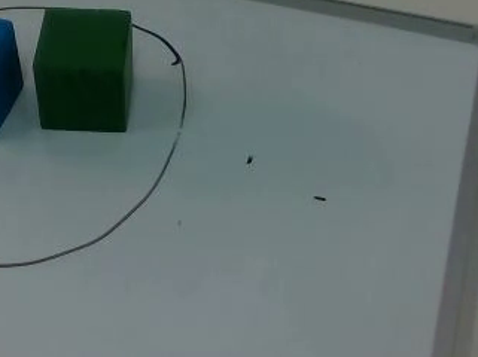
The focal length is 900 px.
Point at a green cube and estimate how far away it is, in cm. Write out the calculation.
Position in the image: (85, 45)
Edge pixels: (82, 9), (82, 130)
Apparent size = 130 - 9 = 121 px
Physical size ≈ 6.6 cm
Depth = focal length · physical size / apparent size = 900 · 6.6 / 121 = 49.1 cm
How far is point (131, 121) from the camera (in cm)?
52.3
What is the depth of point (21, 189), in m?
0.49
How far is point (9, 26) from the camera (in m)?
0.50
